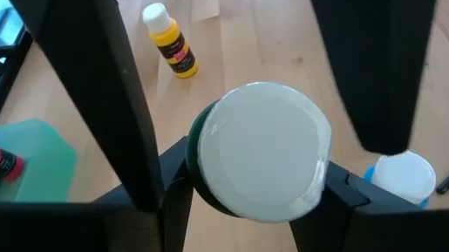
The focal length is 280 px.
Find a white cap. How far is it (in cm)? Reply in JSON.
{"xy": [264, 141], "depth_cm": 5.3}
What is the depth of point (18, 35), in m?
0.547
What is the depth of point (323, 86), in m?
0.302
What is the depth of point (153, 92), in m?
0.379
